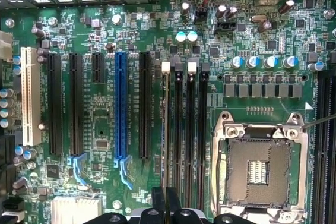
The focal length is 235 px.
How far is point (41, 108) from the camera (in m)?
0.215
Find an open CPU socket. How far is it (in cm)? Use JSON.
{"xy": [256, 165], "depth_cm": 19.6}
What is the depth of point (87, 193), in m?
0.217
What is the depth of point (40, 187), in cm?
22.0
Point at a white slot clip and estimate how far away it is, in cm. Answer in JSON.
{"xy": [165, 68], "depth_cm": 18.3}
